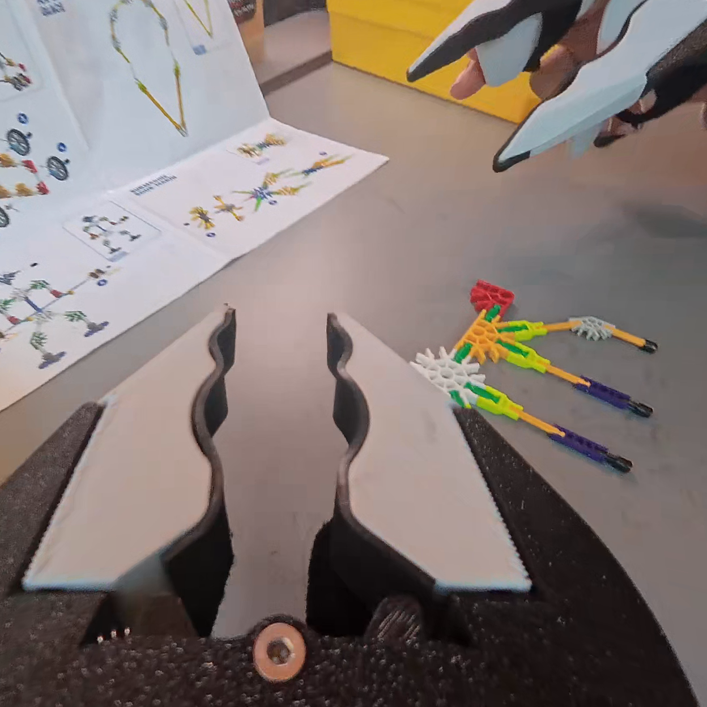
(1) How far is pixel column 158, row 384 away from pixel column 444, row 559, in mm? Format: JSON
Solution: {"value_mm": 66}
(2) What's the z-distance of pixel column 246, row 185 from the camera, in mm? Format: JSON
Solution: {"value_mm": 374}
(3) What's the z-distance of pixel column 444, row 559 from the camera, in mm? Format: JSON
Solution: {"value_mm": 68}
